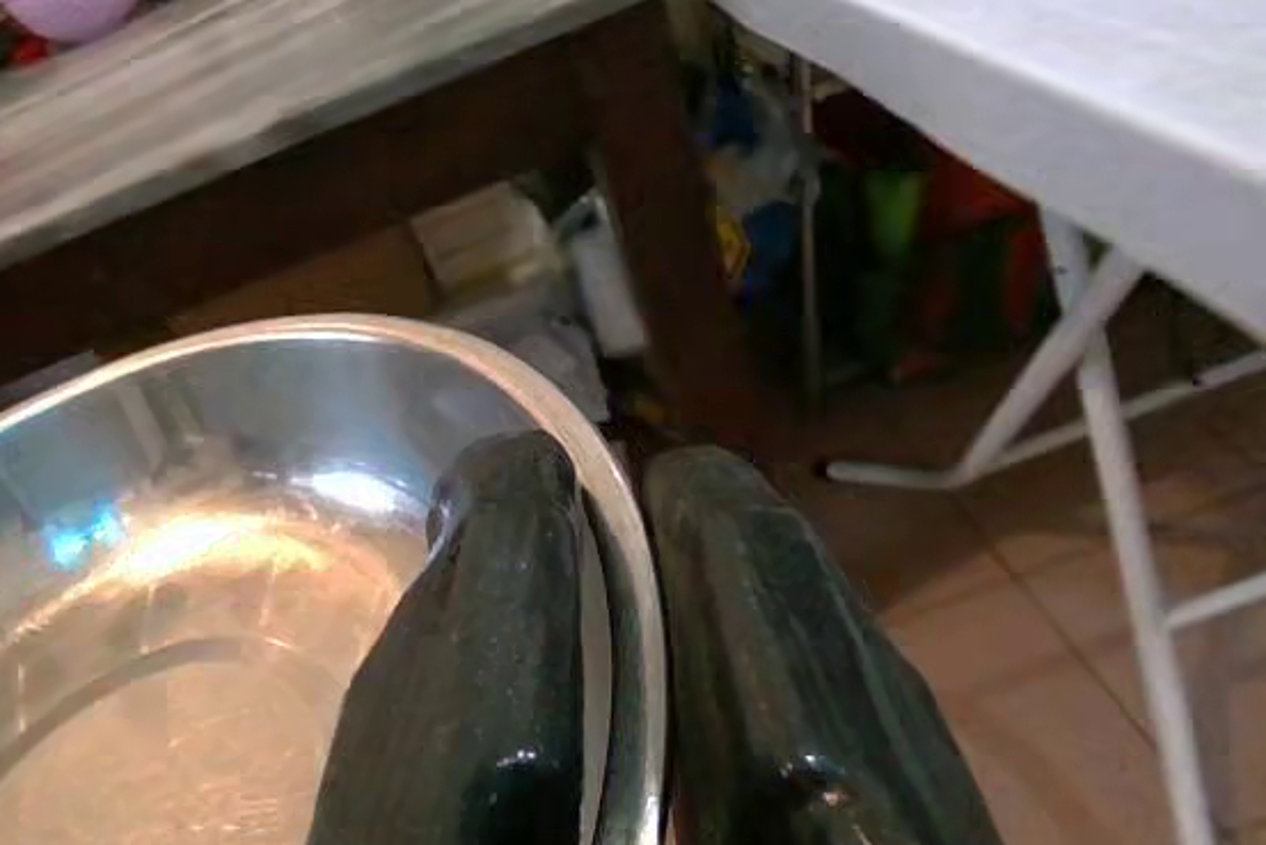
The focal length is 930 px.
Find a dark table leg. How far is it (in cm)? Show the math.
Position in the image: (653, 179)
Edges: (625, 252), (713, 228)
Size in the image = √((713 - 625)² + (252 - 228)²) = 91 px
Actual size ≈ 6.1 cm
Depth = focal length × actual size / size in the image = 930 × 6.1 / 91 = 62.3 cm
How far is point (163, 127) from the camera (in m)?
0.574
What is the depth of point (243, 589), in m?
0.167
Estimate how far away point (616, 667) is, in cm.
7.9
